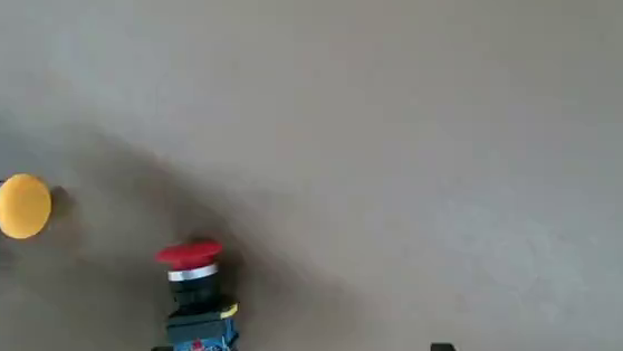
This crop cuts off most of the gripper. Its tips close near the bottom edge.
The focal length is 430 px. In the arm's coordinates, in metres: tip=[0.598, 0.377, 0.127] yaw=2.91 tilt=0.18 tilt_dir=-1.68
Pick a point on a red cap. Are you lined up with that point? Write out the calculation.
Red cap: at (197, 255)
Going straight down, the gripper lands at: (322, 296)
Offset right in the image ~ -0.071 m
Offset up in the image ~ 0.028 m
Image right, in the arm's axes = (cos(yaw), sin(yaw)) = (cos(2.91), sin(2.91)) = (-0.973, 0.230)
Image up, in the arm's axes = (-sin(yaw), cos(yaw)) = (-0.230, -0.973)
Move = offset right * image right + offset up * image up = -0.071 * (-0.973, 0.230) + 0.028 * (-0.230, -0.973) = (0.063, -0.044) m
Target = tip + move = (0.598, 0.377) + (0.063, -0.044) = (0.661, 0.333) m
Distance to move = sqrt(0.063**2 + (-0.044)**2) = 0.077 m
Lined up (within 0.02 m)? 0.077 >= 0.02, so no
